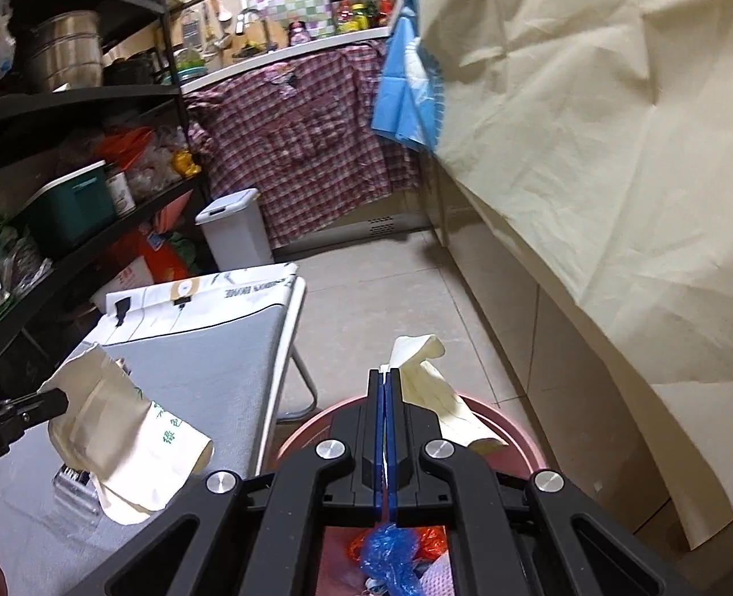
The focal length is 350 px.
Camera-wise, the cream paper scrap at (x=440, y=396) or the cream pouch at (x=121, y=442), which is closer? the cream paper scrap
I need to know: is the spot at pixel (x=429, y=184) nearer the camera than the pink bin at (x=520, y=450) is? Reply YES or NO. NO
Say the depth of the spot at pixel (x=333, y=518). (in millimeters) 67 millimeters
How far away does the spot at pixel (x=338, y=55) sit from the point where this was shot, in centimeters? 103.2 centimeters
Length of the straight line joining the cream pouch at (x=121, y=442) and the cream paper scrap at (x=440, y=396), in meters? 0.234 meters
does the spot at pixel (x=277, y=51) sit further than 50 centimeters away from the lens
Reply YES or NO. YES
